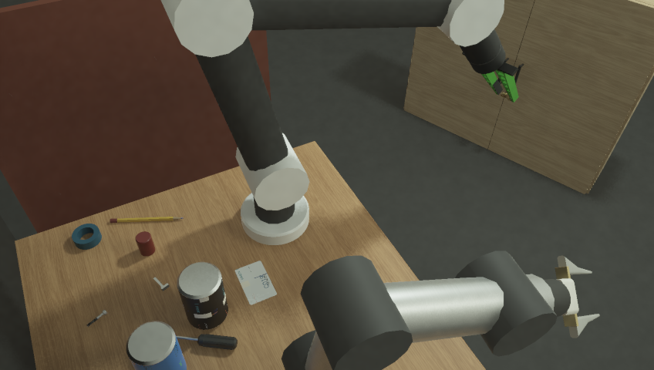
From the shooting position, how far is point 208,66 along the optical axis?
0.803m

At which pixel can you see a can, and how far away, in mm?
[155, 348], 831 mm

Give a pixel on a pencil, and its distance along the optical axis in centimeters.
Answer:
(144, 219), 113.4 centimeters

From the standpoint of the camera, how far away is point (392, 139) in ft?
7.967

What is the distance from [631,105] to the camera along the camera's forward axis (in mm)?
1893

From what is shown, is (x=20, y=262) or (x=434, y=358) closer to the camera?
(x=434, y=358)

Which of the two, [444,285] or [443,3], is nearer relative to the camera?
[444,285]

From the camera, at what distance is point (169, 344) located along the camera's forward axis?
836mm

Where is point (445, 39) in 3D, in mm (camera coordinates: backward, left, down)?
(-2203, -475, -584)

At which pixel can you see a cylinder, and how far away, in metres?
(145, 243), 1.052 metres

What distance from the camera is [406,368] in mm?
932

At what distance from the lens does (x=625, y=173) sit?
231.0 centimetres

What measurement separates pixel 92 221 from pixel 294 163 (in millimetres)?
468

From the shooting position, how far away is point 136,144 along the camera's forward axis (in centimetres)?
145.5

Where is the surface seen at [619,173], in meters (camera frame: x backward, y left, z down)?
(-2.309, -1.232, -0.047)

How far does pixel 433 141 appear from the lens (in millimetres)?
2427

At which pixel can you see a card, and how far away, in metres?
[255,282], 1.043 metres

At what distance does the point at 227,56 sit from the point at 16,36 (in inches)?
24.44

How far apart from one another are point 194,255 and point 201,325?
6.70 inches

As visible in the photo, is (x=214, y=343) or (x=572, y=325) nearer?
(x=572, y=325)

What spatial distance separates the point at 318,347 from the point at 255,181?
0.391m
